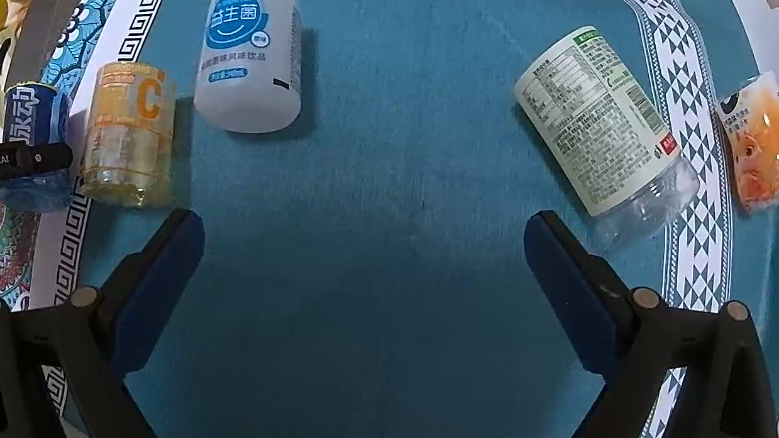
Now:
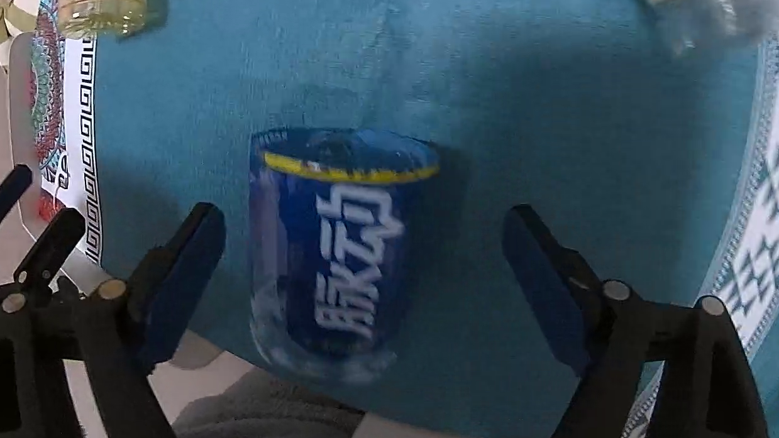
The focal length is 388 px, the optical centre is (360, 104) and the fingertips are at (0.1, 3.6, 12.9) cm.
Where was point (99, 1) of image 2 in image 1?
[129, 173]
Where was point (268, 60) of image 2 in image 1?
[294, 262]
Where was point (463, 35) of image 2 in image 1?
[459, 253]
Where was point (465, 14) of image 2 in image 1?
[461, 237]
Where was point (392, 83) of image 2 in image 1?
[400, 290]
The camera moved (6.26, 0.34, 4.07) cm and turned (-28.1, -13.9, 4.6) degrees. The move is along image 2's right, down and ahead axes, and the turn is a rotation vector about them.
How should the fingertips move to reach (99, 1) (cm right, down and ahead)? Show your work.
In image 1: (129, 173)
Lens distortion: too large to triangulate
Estimated depth ~ 16.5 cm
Right of the camera ~ -13.8 cm
Down from the camera ~ -5.5 cm
From the fingertips = (right, down, depth) - fingertips = (-13.8, -5.5, 16.5) - (0.1, 3.6, 12.9) = (-13.9, -9.1, 3.6) cm
If I closed now, would that point be between the fingertips? no
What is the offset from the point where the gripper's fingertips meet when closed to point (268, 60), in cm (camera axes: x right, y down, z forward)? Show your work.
In image 1: (294, 262)
Lens distortion: small
With the camera's turn undone = (294, 262) rotated by (28.1, 13.9, -4.6) degrees = (396, 63)
Disparity in x = 396 - 268 = 128 px
Pixels from centre = 396 - 360 = 36 px
Depth = (focal length * move right - pixels from centre * move ahead) / disparity = (388 * 6.26 - 36 * 4.07) / 128 = (2428.88 - 146.52) / 128 = 2282.36 / 128 = 17.8 cm
Right of the camera = (x - centre x) * depth / focal length = (268 - 360) * 17.8 / 388 = -4.2 cm
Down from the camera = (y - centre y) * depth / focal length = (60 - 104) * 17.8 / 388 = -2.0 cm
From the fingertips = (right, down, depth) - fingertips = (-4.2, -2.0, 17.8) - (0.1, 3.6, 12.9) = (-4.3, -5.6, 4.9) cm
If I closed now, would that point be between the fingertips? no
